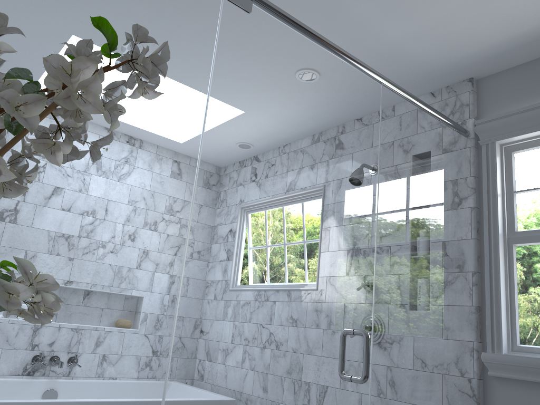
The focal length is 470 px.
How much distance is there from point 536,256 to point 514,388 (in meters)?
13.2

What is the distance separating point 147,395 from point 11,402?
1.31m

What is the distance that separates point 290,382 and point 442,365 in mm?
1447

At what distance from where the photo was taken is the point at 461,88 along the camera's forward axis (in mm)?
2554

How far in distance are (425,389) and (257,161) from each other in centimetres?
343

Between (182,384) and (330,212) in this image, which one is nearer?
(182,384)

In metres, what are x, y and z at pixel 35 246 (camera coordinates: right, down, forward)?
(-2.51, 0.47, 5.01)

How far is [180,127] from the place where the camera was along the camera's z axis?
627 cm

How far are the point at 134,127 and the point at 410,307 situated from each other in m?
3.96

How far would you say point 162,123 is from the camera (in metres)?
6.18

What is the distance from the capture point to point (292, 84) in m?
5.82

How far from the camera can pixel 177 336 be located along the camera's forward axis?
509cm

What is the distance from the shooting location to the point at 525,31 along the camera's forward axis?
2.13 metres

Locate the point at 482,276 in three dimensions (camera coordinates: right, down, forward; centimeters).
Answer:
(102, 35, 225)

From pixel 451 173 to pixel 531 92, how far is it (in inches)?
143

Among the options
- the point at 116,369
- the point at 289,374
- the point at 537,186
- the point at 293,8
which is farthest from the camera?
the point at 537,186

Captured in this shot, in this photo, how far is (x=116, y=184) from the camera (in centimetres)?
572

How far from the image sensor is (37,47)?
531 centimetres

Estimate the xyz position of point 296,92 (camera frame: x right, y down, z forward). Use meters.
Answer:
(0.33, -1.38, 5.86)

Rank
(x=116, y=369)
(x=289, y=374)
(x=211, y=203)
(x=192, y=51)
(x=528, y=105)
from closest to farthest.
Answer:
(x=528, y=105)
(x=289, y=374)
(x=116, y=369)
(x=192, y=51)
(x=211, y=203)

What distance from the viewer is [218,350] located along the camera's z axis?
493cm

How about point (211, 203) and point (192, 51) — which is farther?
point (211, 203)

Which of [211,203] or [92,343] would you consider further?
[211,203]
